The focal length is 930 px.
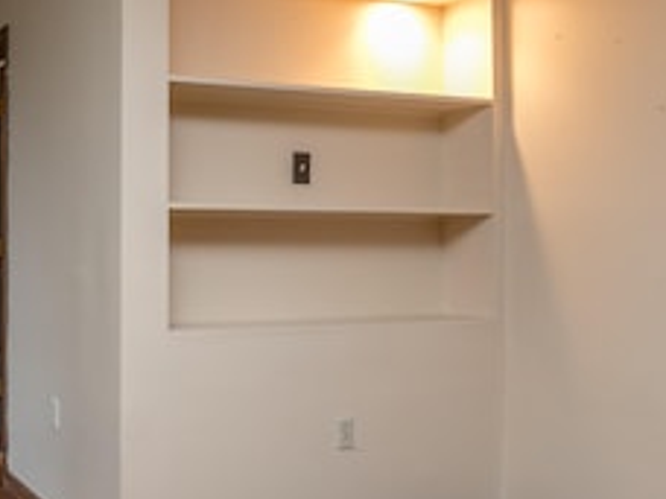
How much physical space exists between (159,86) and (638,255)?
176cm

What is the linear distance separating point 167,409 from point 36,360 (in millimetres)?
1051

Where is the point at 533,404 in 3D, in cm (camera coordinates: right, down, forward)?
(75, 61, 394)

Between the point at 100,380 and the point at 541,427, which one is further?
the point at 541,427

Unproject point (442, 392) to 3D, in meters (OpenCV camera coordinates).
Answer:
(0.41, 0.57, 3.90)

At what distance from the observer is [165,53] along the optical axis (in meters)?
3.19

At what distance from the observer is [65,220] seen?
3.62 m

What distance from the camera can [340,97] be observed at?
372 cm

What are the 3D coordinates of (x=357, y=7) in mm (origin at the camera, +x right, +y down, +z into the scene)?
(80, -1008, 3992)

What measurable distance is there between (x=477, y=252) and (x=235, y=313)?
1.07 metres

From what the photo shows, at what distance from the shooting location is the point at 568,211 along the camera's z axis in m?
3.78

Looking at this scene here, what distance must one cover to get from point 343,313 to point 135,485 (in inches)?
46.5

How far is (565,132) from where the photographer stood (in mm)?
3792

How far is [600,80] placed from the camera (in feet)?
12.0

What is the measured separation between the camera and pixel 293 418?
3515mm

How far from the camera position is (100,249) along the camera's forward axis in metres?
3.29

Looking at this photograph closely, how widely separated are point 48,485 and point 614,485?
7.17ft

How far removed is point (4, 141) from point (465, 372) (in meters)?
2.47

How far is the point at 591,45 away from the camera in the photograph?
369cm
